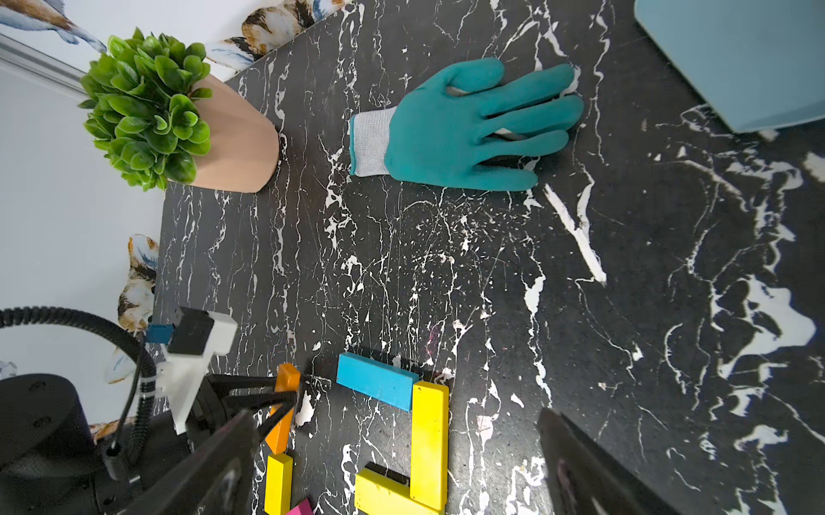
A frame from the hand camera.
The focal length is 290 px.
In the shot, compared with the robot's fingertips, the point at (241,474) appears lower.
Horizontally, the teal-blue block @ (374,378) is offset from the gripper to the left.
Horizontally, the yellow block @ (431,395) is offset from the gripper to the right.
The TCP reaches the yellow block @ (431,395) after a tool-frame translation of 1.0 inches to the right, 4.9 inches down and 4.5 inches forward.
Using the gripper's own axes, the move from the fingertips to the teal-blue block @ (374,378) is 1.1 inches to the left, 5.4 inches down and 5.7 inches forward.
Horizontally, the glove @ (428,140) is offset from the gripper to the right.
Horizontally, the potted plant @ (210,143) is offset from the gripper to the left.
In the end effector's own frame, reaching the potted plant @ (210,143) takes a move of 8.4 inches to the left, 2.1 inches up and 10.8 inches forward.
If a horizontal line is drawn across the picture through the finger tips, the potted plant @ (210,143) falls above it.
